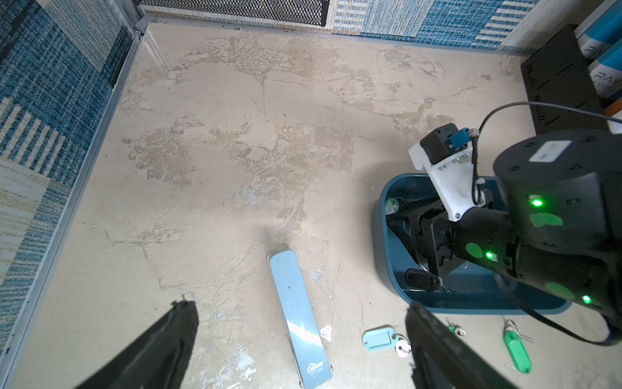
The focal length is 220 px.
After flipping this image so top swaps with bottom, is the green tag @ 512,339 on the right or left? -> right
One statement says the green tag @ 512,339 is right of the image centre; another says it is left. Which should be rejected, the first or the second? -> the second
